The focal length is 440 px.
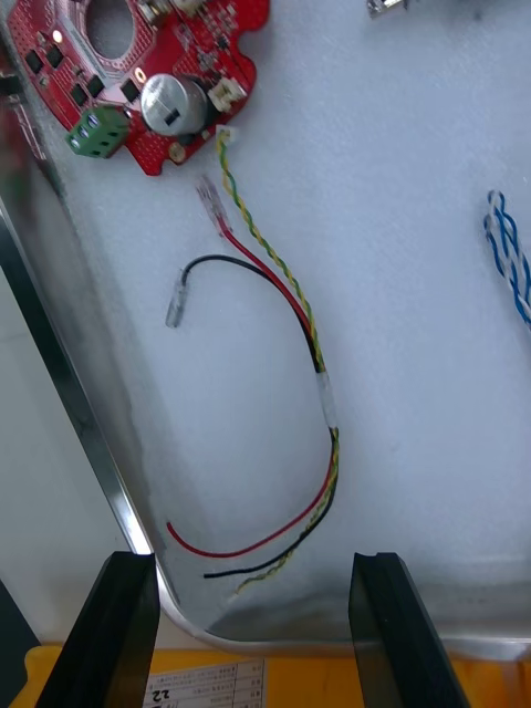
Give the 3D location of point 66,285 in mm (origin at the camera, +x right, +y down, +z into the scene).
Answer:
(-73, -26, 168)

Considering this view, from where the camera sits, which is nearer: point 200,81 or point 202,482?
point 200,81

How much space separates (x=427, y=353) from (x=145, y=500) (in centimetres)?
13.4

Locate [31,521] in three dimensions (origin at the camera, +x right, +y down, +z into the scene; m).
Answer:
(-0.129, 0.096, 0.249)

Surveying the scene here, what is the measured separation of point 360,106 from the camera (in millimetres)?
137

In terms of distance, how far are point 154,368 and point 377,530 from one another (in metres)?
0.12

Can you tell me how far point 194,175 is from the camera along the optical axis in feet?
0.50

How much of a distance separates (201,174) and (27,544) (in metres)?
0.23

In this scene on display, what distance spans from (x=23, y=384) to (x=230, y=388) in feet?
0.35

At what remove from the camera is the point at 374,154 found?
141 millimetres

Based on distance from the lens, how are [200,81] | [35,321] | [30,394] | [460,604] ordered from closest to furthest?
[200,81] → [35,321] → [460,604] → [30,394]

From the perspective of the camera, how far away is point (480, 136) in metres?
0.13

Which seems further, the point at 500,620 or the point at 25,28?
the point at 500,620

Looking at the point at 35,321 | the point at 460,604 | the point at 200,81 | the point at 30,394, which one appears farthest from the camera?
the point at 30,394

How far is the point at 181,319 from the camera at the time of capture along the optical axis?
17.5cm

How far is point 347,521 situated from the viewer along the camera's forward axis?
0.634 feet

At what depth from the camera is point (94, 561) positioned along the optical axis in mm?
251

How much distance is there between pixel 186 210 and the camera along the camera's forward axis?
0.16 m

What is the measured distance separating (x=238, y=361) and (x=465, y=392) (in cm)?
8.7

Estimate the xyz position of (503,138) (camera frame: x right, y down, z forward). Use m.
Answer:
(0.076, -0.066, 0.133)

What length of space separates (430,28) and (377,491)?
0.17 meters

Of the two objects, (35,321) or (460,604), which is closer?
(35,321)

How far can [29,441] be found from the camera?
0.741ft
